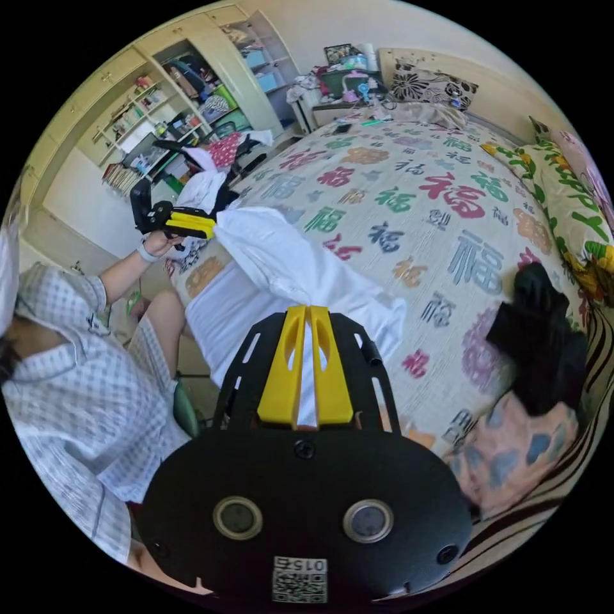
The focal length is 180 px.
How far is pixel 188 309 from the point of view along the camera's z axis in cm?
51.6

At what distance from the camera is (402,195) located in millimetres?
386

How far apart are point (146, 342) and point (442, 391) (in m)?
0.750

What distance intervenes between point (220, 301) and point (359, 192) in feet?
1.663

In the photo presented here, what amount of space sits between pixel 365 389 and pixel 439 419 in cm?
30.0

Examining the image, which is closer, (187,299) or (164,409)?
(164,409)

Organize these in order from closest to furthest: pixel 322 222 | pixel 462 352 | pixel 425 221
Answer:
pixel 462 352, pixel 425 221, pixel 322 222

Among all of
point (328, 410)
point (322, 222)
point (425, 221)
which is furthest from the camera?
point (322, 222)

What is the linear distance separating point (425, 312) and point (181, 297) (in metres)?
0.712

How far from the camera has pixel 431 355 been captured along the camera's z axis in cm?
26.3

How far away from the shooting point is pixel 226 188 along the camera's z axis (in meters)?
0.567

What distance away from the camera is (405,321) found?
29.8 centimetres

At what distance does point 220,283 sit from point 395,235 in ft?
1.591

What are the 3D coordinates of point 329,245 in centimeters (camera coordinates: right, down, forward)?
(6.0, -15.2, 40.4)

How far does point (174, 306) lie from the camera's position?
0.529 meters

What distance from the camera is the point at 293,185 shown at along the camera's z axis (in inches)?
21.90

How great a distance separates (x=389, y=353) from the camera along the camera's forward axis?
0.958 ft

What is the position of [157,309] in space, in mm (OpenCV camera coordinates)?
(-494, -4, 489)

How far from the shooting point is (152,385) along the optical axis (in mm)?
373

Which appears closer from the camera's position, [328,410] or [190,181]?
[328,410]

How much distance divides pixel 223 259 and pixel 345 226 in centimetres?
38.9

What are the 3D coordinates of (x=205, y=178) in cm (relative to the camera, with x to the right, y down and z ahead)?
(-36.7, -49.3, 50.2)

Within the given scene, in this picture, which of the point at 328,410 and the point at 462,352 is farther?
the point at 462,352
